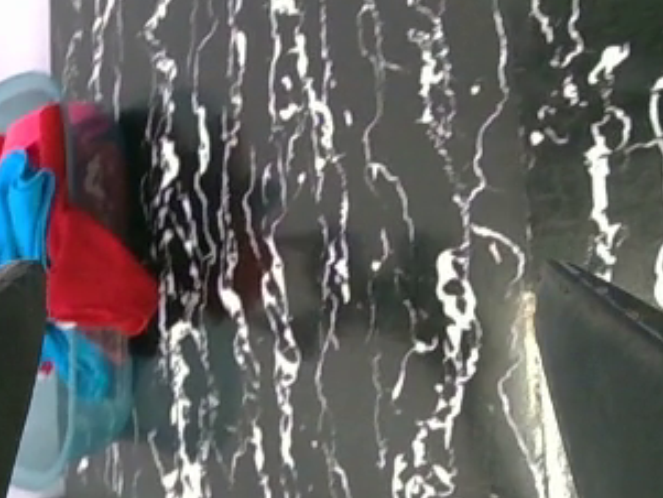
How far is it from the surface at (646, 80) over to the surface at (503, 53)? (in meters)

0.084 meters.

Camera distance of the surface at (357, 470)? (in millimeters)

550 millimeters.

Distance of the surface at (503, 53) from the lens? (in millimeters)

455 millimeters.

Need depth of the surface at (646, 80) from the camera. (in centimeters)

39.5 centimeters.

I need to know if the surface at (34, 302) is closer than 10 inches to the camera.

Yes.

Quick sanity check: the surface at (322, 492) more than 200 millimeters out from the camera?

Yes.

